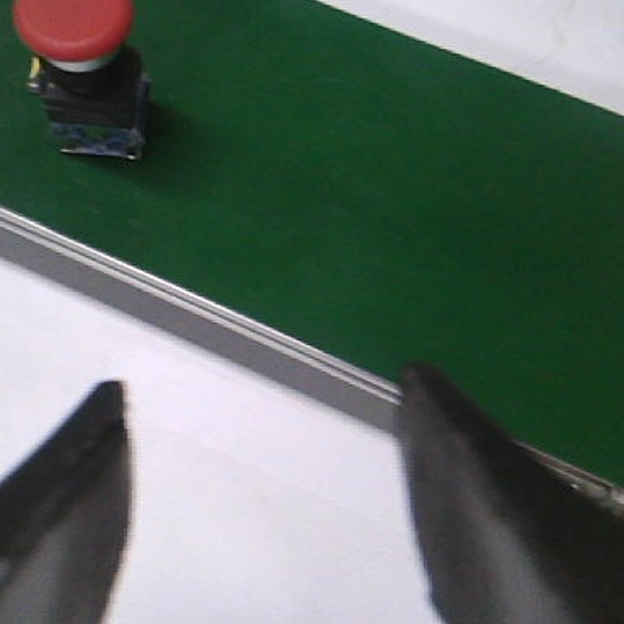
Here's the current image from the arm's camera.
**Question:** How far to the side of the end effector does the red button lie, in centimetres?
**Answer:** 5.7 cm to the left

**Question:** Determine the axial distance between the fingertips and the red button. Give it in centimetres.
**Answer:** 14.7 cm

